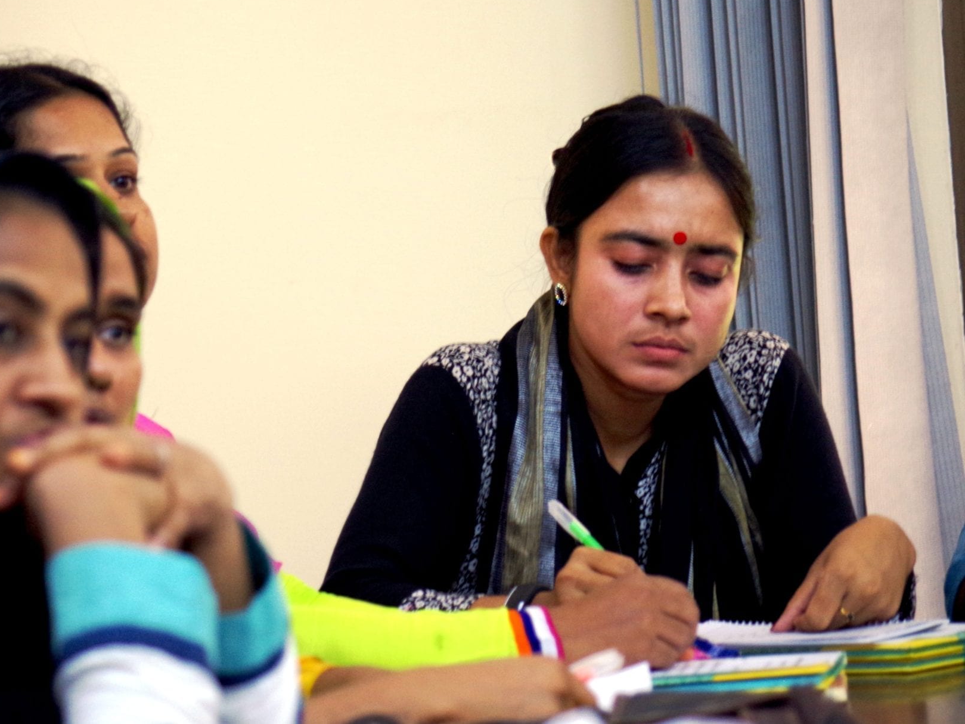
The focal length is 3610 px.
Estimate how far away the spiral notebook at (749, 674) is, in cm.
239.0
